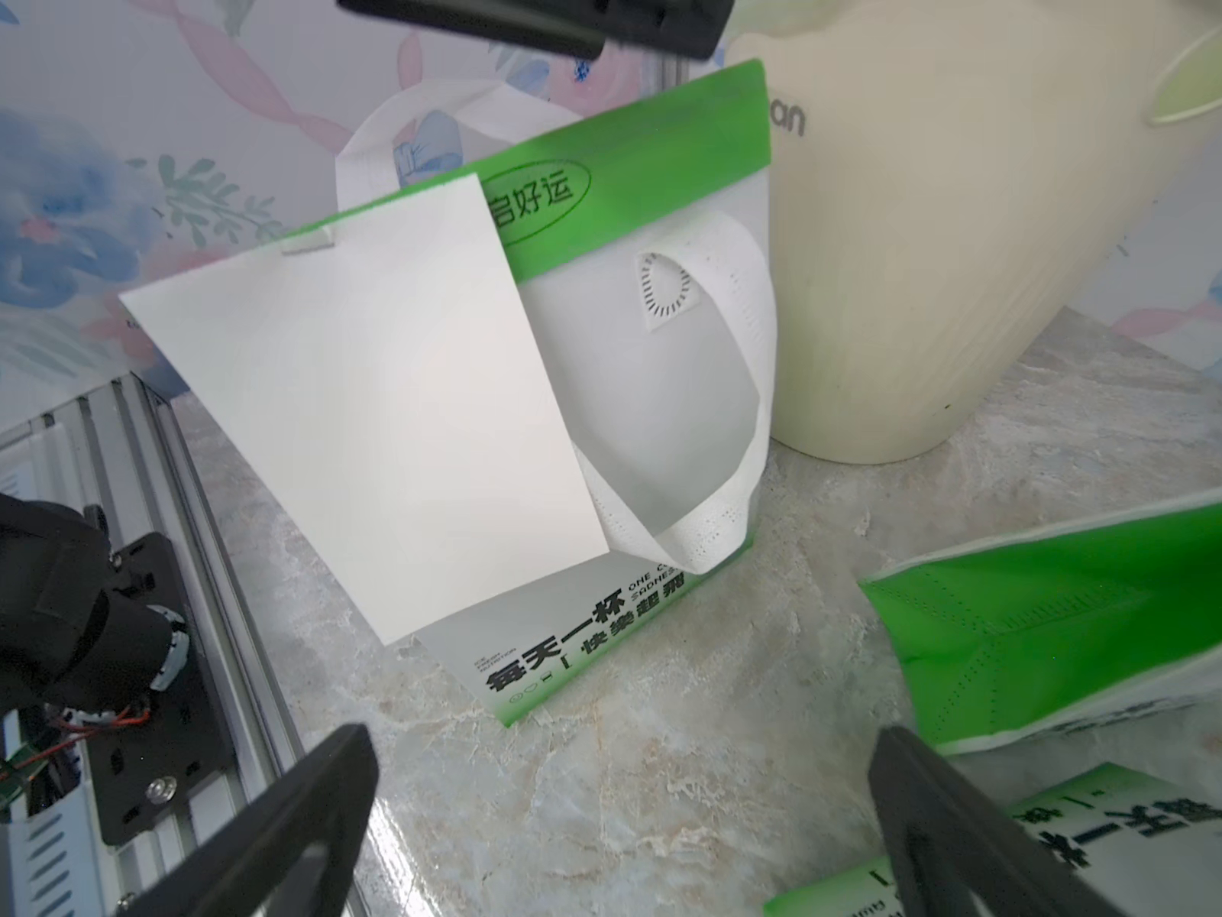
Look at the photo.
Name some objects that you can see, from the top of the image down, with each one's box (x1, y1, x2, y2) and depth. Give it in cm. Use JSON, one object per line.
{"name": "green and white bag", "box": [127, 64, 776, 724], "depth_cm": 17.9}
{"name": "white paper card", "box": [122, 176, 608, 643], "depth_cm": 15.6}

